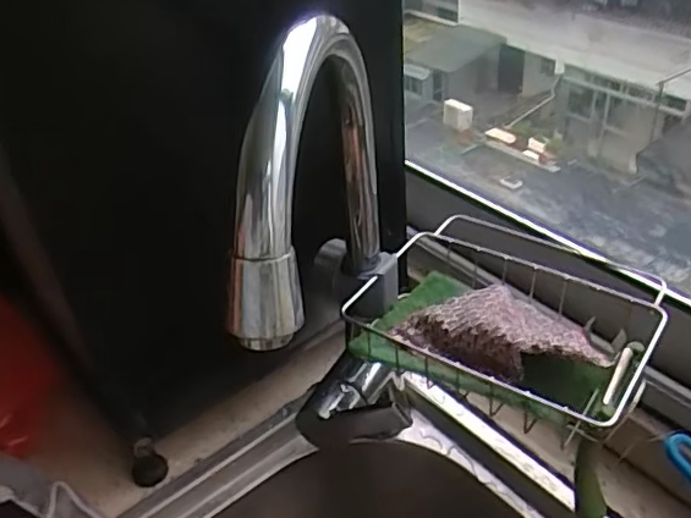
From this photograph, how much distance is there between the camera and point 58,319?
594mm

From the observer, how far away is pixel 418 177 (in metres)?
0.652

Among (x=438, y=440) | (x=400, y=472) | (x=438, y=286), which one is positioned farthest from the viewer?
(x=400, y=472)

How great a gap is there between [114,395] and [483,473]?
1.072 ft

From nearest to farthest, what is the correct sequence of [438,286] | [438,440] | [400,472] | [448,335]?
1. [448,335]
2. [438,286]
3. [438,440]
4. [400,472]

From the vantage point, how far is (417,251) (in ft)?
2.075

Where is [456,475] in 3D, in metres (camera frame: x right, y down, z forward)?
(0.118, 0.231, 0.725)

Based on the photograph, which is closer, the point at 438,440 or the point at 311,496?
the point at 438,440

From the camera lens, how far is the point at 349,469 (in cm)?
75.8

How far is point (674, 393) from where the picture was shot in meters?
0.467

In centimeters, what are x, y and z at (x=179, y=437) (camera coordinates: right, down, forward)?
(-13.8, 14.9, 56.7)

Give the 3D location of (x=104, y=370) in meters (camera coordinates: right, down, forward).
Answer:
(-0.218, 0.101, 0.618)

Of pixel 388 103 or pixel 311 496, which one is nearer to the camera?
pixel 388 103

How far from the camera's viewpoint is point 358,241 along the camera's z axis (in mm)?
471

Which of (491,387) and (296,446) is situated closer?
(491,387)

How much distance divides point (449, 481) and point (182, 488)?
317 mm

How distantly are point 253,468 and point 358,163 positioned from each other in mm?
277

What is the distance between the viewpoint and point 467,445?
0.549m

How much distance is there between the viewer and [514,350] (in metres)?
0.390

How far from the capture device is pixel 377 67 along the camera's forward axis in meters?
0.505

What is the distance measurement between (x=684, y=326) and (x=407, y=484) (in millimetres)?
368

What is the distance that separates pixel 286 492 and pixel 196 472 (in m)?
0.237

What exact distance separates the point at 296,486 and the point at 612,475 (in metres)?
0.358
